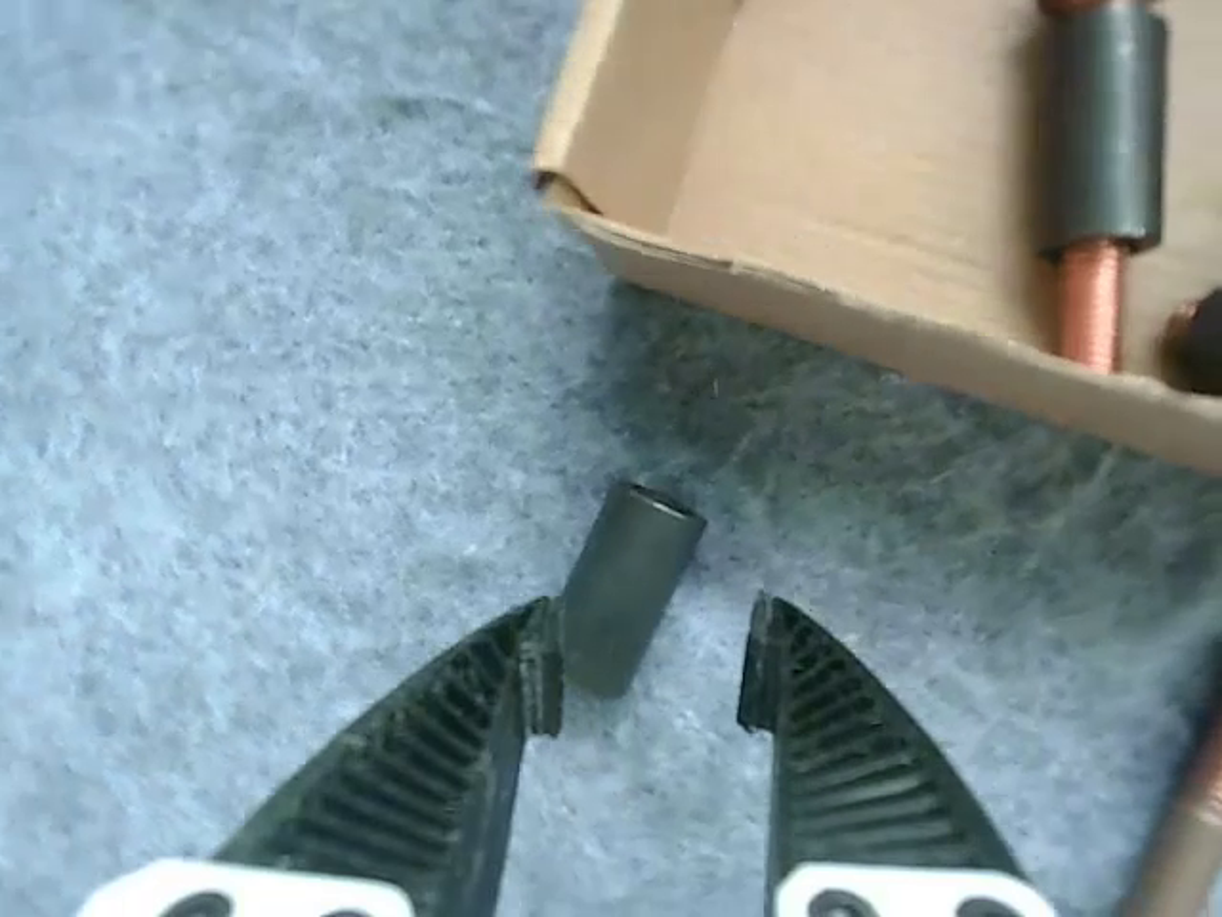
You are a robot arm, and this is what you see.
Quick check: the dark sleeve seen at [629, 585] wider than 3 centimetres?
No.

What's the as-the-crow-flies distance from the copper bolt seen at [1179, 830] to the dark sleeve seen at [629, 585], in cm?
9.3 centimetres.

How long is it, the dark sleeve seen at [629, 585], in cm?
3.6 centimetres.

